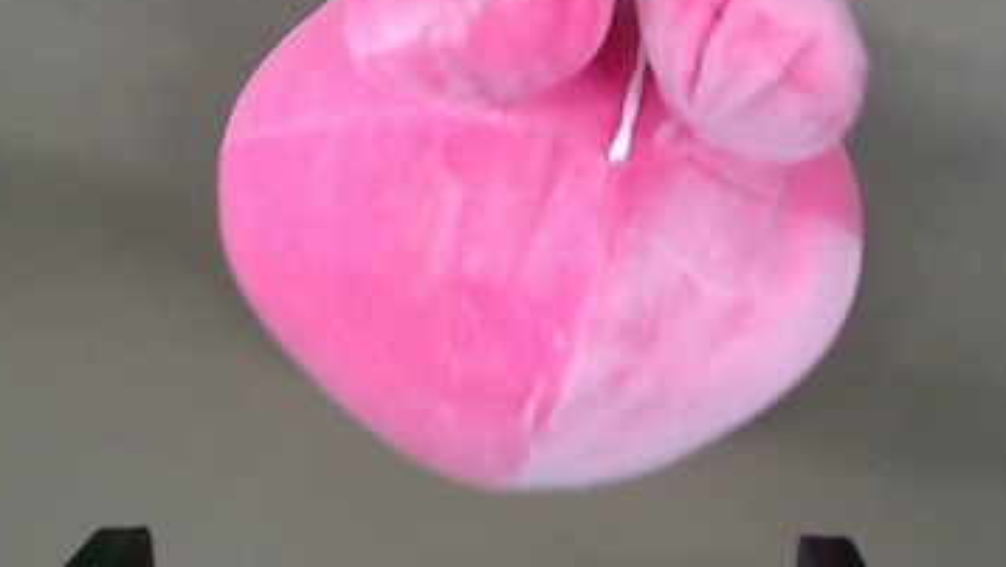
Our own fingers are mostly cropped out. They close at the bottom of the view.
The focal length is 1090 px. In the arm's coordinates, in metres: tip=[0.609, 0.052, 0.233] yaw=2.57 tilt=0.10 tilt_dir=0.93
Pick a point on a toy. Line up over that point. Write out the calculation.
Toy: at (542, 218)
Where the gripper would land: (512, 328)
Offset right in the picture ≈ 0.007 m
Offset up in the picture ≈ 0.027 m
Picture right, in the arm's axes = (cos(yaw), sin(yaw)) = (cos(2.57), sin(2.57)) = (-0.841, 0.541)
Picture up, in the arm's axes = (-sin(yaw), cos(yaw)) = (-0.541, -0.841)
Move = offset right × picture right + offset up × picture up = 0.007 × (-0.841, 0.541) + 0.027 × (-0.541, -0.841) = (-0.020, -0.019) m
Target = tip + move = (0.609, 0.052) + (-0.020, -0.019) = (0.589, 0.033) m
Length of the move = √((-0.020)² + (-0.019)²) = 0.028 m
Lined up to begin with (within 0.02 m)? 0.028 ≥ 0.02, so no
